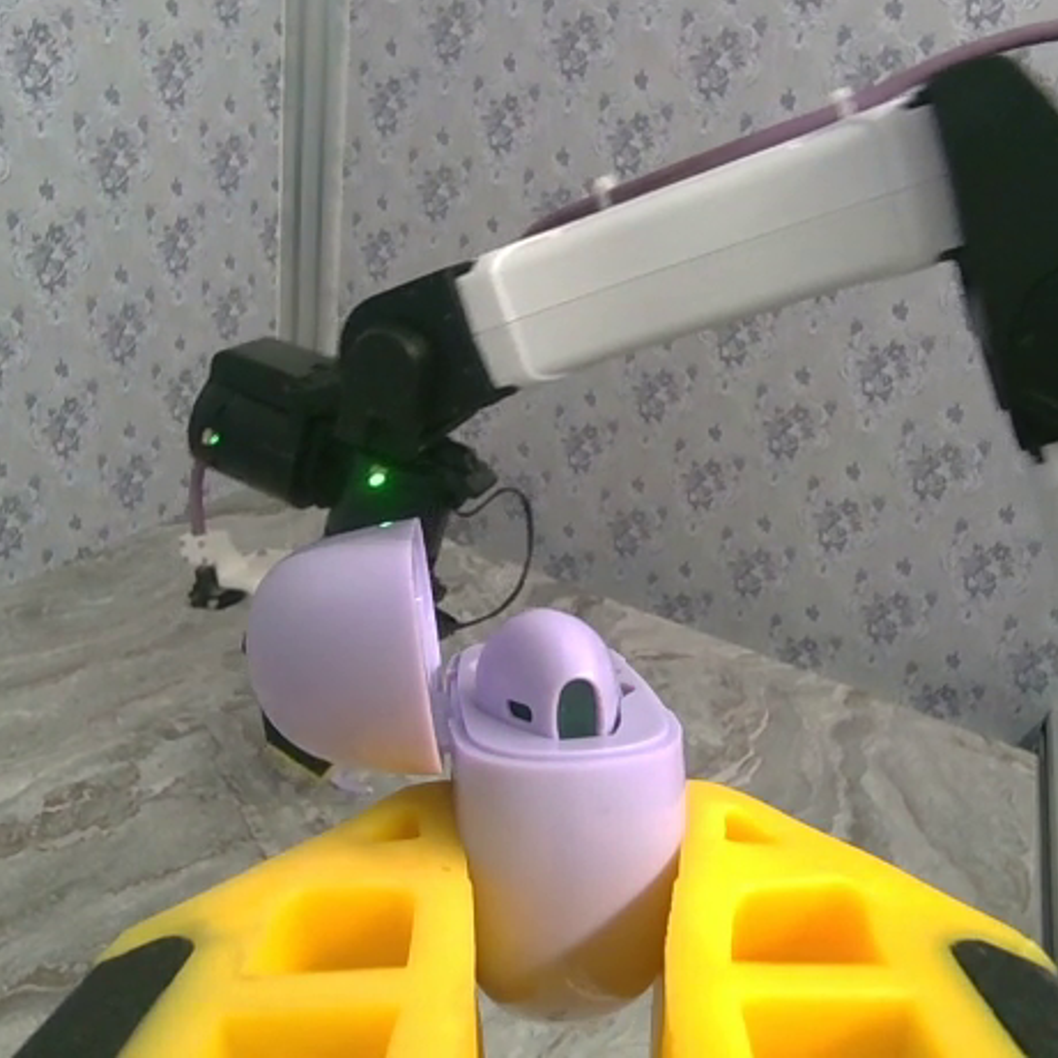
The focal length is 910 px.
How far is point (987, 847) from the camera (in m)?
0.551
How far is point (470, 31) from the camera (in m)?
0.742
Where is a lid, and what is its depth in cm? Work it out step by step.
Location: (341, 633)
Opposite edges: (343, 534), (343, 764)
Size in the image = 764 - 534 = 230 px
Real size ≈ 2.0 cm
Depth = focal length * real size / size in the image = 910 * 2.0 / 230 = 7.9 cm
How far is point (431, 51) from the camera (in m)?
0.762
